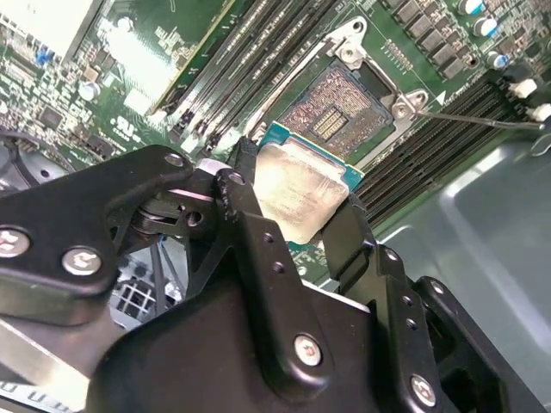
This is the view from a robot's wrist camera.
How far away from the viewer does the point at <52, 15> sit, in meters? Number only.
0.171

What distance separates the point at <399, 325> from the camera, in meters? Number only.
0.081

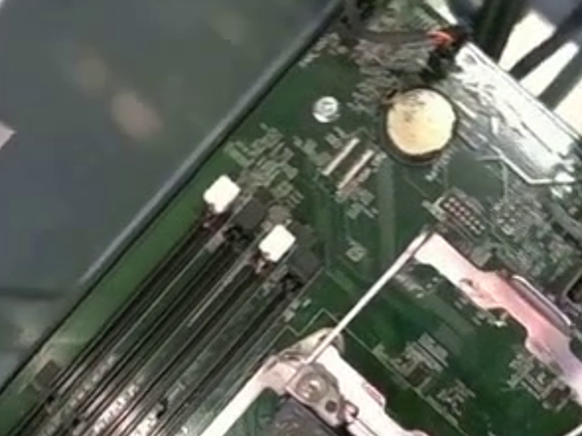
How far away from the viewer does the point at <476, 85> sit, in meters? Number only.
0.234

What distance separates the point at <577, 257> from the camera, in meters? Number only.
0.226

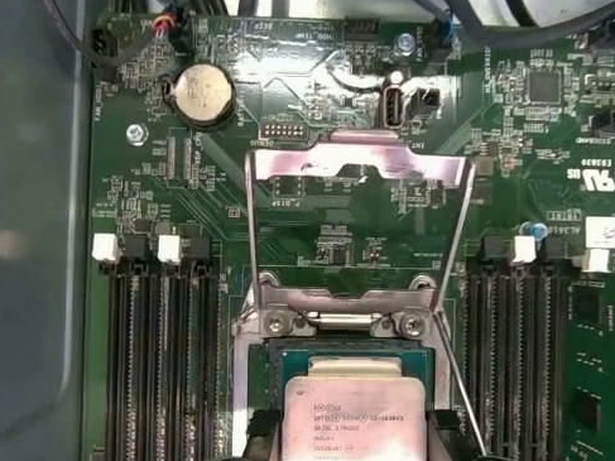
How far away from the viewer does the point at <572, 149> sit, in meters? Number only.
0.178

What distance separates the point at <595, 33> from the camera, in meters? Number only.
0.179

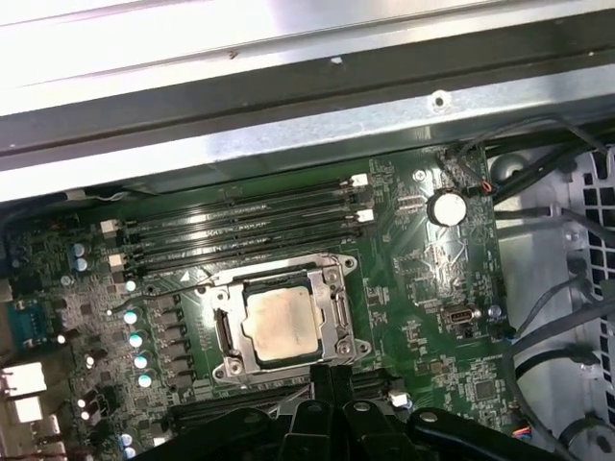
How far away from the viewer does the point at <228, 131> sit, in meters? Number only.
0.086

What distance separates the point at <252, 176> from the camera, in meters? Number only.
0.230

